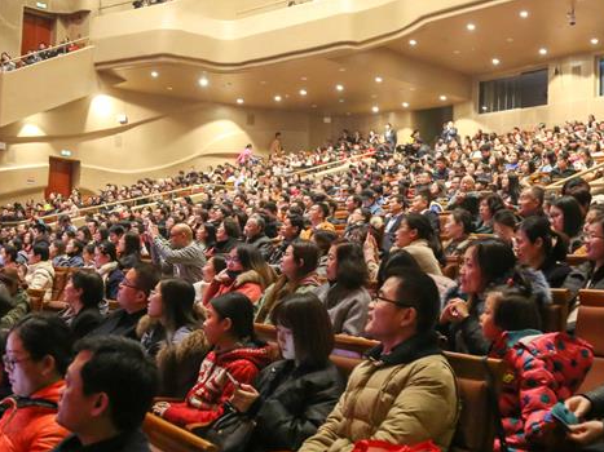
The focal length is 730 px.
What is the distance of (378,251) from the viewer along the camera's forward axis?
5436 millimetres

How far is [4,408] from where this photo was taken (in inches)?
90.6

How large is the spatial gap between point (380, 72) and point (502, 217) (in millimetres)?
13244

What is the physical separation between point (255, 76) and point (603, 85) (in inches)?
312

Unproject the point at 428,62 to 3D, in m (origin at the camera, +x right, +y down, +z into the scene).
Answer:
(2.96, -3.84, 17.38)

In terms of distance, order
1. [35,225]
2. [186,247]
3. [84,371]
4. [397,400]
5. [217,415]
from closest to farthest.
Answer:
[84,371] < [397,400] < [217,415] < [186,247] < [35,225]

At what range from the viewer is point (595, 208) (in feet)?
13.8

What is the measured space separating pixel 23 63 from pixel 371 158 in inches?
336

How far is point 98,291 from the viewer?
3394mm

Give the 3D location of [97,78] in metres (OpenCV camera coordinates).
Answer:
(-5.13, -3.71, 17.98)

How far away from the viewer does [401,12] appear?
49.0ft

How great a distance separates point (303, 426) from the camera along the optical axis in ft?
6.86

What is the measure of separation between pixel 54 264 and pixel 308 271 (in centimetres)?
450

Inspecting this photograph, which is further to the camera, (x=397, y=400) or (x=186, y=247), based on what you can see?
(x=186, y=247)

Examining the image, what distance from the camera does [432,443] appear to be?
5.77 feet

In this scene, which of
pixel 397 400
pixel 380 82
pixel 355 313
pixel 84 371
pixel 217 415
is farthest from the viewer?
pixel 380 82

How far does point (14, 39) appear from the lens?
60.0 ft

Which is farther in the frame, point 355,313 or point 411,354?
point 355,313

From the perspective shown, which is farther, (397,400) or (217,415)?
(217,415)

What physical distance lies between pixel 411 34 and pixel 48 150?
356 inches

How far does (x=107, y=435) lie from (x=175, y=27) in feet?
54.0

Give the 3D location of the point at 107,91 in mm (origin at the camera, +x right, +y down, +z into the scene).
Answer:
(-4978, -3454, 18377)

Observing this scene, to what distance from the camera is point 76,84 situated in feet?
56.9
